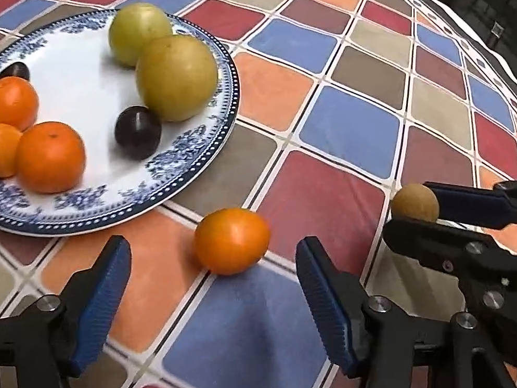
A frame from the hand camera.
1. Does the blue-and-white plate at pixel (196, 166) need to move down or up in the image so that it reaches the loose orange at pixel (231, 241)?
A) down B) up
A)
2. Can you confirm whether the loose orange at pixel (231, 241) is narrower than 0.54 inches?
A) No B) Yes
A)
